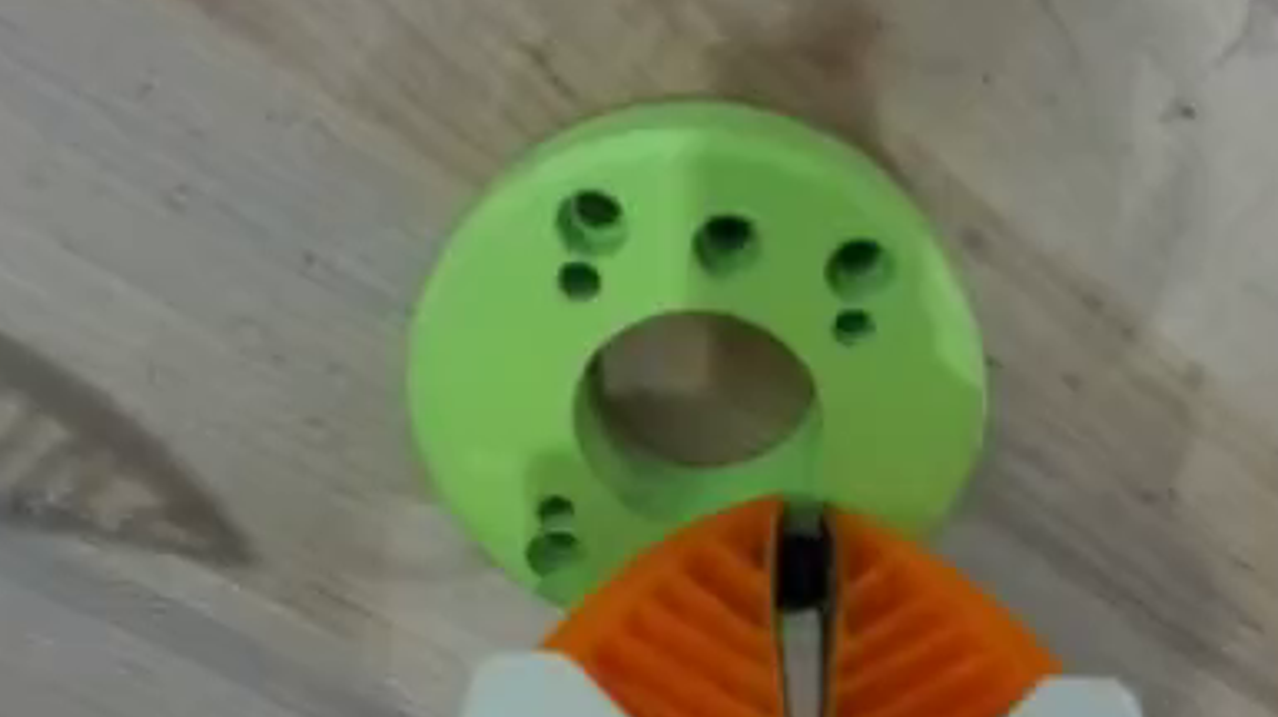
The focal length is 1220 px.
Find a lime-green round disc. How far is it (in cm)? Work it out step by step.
Location: (685, 207)
Endpoints: (410, 392), (957, 285)
Size in the image = √((957 - 410)² + (392 - 285)²) = 557 px
Real size ≈ 8.5 cm
Depth = focal length × real size / size in the image = 1220 × 8.5 / 557 = 18.6 cm
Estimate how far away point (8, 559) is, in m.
0.23
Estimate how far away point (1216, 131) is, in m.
0.19
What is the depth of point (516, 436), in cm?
18.9
